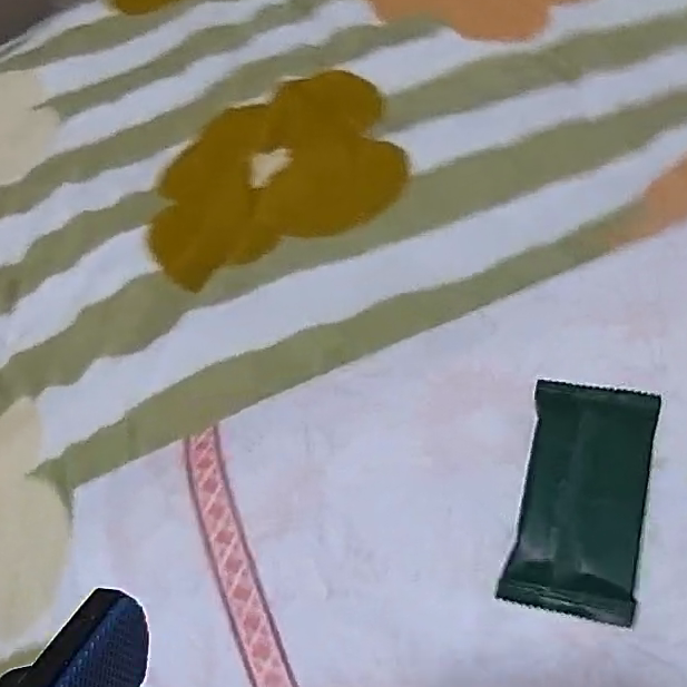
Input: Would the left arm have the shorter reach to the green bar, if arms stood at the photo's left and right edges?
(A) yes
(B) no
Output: (B)
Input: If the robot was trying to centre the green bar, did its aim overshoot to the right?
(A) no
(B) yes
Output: (A)
